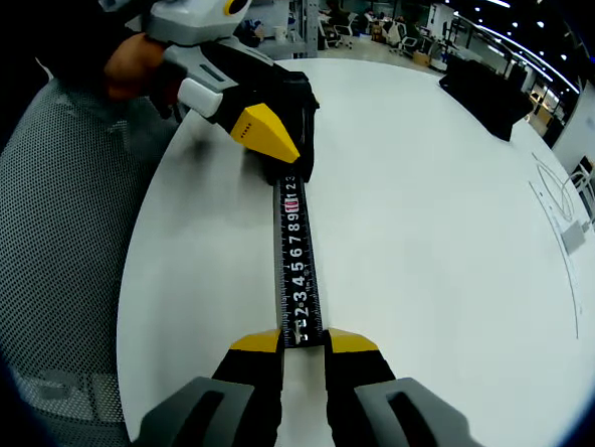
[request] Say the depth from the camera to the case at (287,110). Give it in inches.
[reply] 5.6 inches.
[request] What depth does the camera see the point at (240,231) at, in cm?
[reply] Estimated at 16.3 centimetres.
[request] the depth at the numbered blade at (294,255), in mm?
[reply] Looks like 139 millimetres.
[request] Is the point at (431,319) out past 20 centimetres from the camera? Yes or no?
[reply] no
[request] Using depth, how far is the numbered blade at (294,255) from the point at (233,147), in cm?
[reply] 15.1 centimetres
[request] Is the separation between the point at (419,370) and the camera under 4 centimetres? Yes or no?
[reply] no
